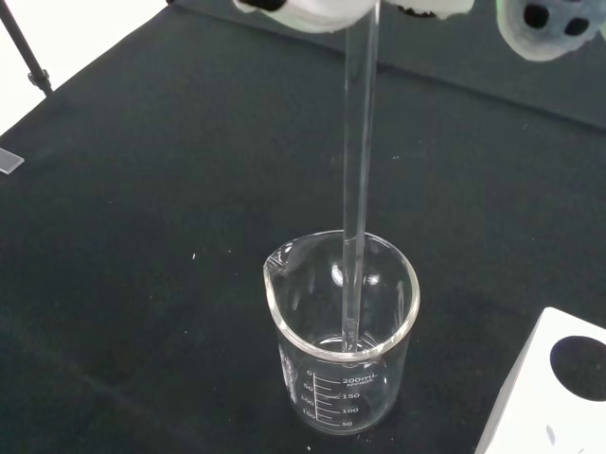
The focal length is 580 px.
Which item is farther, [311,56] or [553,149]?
[311,56]

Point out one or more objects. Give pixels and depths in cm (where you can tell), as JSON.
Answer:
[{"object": "white test tube rack", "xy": [554, 392], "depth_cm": 23.4}, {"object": "beaker", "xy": [344, 351]}, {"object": "glass rod", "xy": [357, 161]}]

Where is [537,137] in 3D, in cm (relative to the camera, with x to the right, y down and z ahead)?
(18.0, -7.1, 45.3)

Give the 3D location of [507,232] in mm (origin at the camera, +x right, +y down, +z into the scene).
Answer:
(137, 3, 397)

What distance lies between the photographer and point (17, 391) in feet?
1.115

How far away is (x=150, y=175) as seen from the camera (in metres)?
0.447

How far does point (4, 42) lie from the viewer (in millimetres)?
1046

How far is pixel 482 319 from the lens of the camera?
35.5 cm

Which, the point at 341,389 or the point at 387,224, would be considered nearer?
the point at 341,389

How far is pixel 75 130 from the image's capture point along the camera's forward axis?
0.485 m

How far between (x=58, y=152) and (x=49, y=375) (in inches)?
7.83

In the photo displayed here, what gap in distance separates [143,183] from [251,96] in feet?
0.416

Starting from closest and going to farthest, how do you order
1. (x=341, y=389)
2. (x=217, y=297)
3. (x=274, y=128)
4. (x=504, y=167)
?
(x=341, y=389)
(x=217, y=297)
(x=504, y=167)
(x=274, y=128)

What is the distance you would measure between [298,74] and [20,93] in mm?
765

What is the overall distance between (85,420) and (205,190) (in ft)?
0.591

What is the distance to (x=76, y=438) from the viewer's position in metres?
0.320

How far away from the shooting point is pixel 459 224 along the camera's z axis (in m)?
0.403

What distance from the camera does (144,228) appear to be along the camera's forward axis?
16.29 inches
